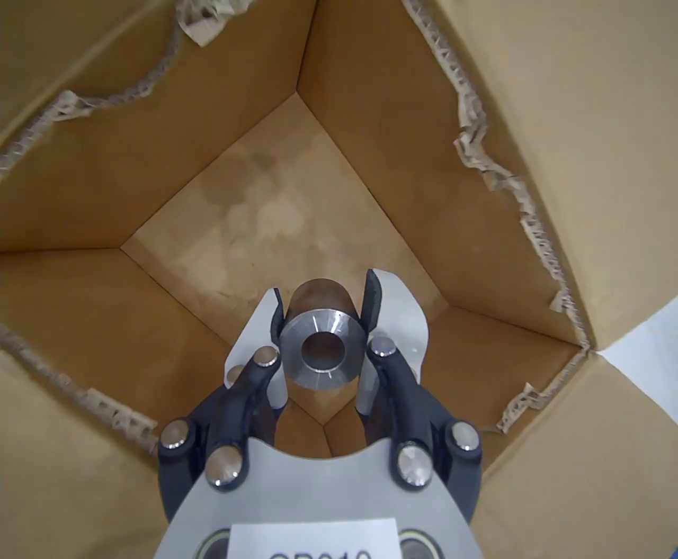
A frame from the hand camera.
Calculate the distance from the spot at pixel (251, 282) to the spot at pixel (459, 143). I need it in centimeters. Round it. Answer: 21 centimeters
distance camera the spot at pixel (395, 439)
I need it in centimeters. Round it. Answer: 7 centimeters
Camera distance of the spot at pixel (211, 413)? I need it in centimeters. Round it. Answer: 8 centimeters
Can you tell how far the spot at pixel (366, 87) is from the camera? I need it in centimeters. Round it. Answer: 17 centimeters
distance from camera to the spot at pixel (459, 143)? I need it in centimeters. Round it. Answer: 14 centimeters
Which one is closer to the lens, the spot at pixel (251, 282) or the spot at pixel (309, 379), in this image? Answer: The spot at pixel (309, 379)
